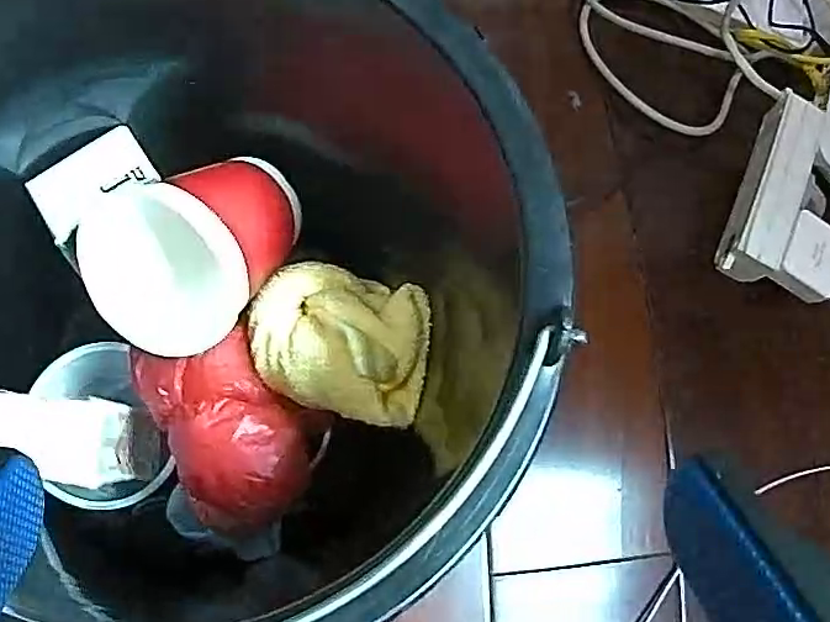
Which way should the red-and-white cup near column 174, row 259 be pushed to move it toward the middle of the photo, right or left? right
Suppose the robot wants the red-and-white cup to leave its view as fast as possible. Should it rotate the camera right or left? right
